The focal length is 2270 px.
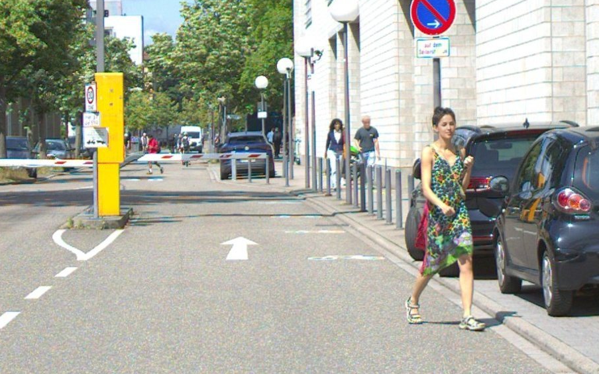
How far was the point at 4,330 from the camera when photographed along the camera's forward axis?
17.1m

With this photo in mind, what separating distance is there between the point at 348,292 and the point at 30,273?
4.30 meters

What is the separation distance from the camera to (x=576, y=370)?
14648 millimetres

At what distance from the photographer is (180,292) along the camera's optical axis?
68.7ft

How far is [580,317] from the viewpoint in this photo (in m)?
17.6

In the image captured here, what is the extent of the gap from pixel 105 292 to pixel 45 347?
5022 millimetres

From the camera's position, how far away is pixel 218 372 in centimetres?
1434

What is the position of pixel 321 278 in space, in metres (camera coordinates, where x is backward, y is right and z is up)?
(-23.19, 0.23, -0.93)

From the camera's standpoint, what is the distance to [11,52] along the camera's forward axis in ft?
241

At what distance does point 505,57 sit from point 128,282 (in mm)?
15850

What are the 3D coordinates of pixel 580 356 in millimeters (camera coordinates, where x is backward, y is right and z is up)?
(-15063, 1840, -1104)

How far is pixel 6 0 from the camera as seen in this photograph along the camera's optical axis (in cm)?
7365

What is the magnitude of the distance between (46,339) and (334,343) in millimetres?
2079

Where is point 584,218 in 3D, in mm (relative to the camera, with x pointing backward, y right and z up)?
(-17325, 2147, -237)

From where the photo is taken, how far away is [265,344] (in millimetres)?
16090

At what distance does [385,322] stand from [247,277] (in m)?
5.42

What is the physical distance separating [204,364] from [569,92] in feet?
54.7

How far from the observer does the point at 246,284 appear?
72.6 feet
